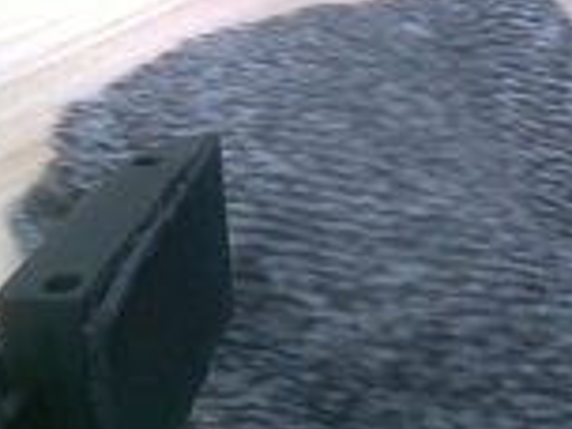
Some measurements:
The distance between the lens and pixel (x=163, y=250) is 0.08 m.
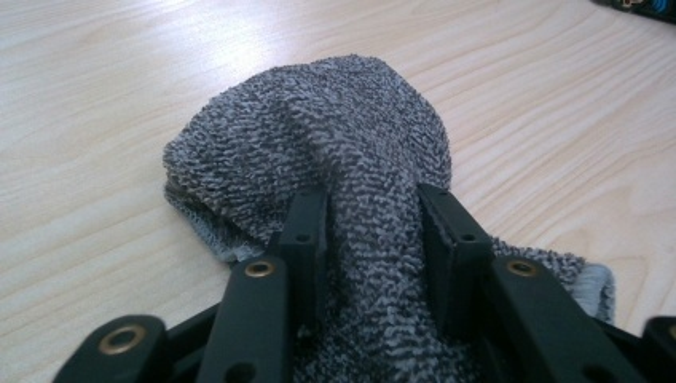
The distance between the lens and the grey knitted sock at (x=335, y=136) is 0.09 m.
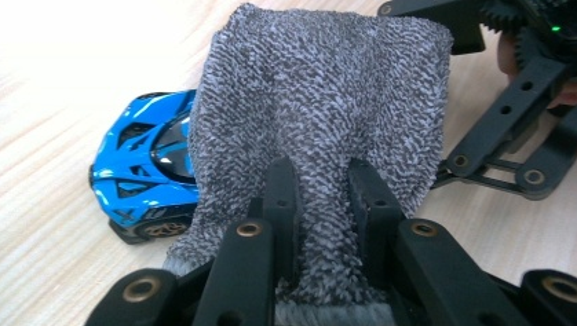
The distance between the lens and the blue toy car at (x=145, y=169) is 0.13 m.
